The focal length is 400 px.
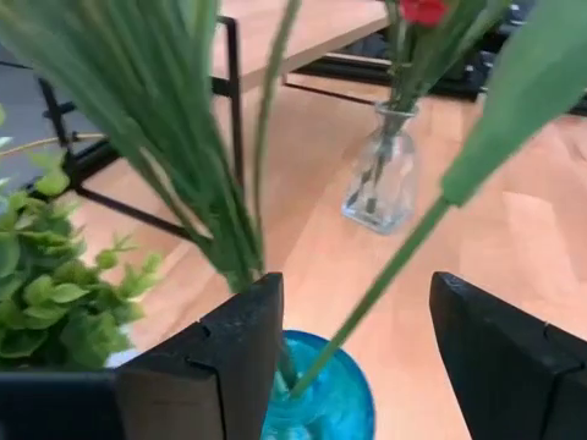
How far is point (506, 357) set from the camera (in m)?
0.07

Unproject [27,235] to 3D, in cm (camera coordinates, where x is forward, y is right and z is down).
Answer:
(15.0, -9.8, 0.6)

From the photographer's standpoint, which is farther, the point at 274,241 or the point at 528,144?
the point at 528,144

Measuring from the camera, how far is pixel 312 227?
1.229 feet

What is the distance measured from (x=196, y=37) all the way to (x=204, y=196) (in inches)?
1.54

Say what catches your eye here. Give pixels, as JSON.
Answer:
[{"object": "stem", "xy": [374, 293]}]

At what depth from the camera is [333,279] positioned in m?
0.32

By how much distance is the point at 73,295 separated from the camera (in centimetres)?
14.4

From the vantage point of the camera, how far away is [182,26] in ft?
0.29

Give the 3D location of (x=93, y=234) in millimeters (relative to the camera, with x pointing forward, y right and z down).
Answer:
(360, -178, 13)

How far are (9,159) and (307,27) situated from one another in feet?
8.26

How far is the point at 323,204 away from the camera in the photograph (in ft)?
1.33

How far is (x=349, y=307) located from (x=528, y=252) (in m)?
0.19

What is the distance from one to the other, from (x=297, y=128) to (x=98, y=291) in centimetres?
42.2

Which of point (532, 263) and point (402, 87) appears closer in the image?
point (402, 87)

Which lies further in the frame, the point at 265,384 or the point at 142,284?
the point at 142,284

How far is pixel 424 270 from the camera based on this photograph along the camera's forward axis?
13.01 inches

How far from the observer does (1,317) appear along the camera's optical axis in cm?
14.0
